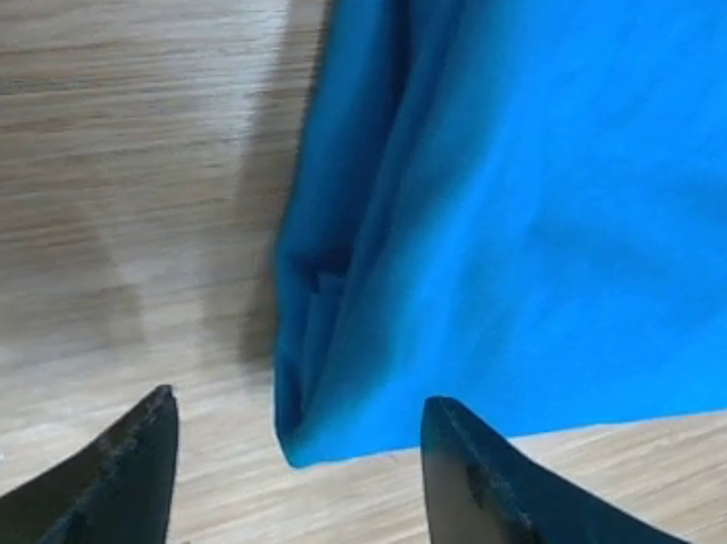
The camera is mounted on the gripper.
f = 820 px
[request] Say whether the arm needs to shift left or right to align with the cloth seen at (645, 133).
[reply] Right.
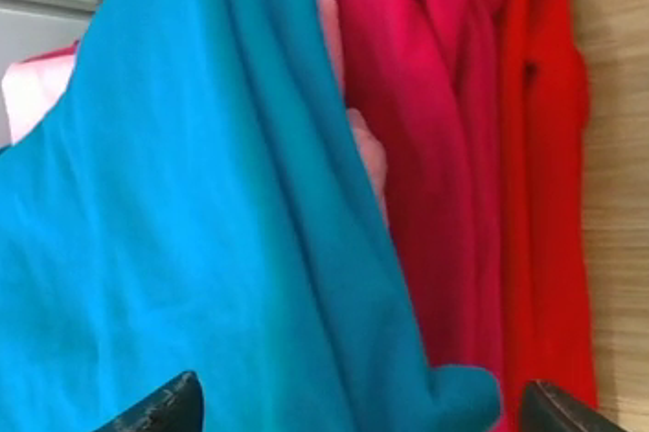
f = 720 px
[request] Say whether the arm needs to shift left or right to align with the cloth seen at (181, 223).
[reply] Left.
